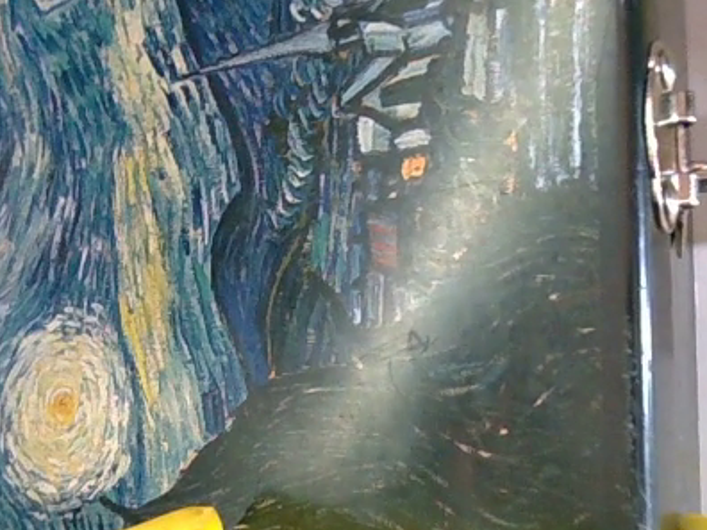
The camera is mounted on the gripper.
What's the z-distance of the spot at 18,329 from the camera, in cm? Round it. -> Close to 12 cm.
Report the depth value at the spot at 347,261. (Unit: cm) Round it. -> Depth: 9 cm.
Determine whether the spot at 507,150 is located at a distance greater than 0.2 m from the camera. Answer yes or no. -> no
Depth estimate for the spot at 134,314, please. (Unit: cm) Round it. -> Approximately 11 cm.
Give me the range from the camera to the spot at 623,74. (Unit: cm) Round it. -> It's roughly 7 cm from the lens.
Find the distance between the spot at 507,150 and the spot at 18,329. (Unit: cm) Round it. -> They're about 9 cm apart.
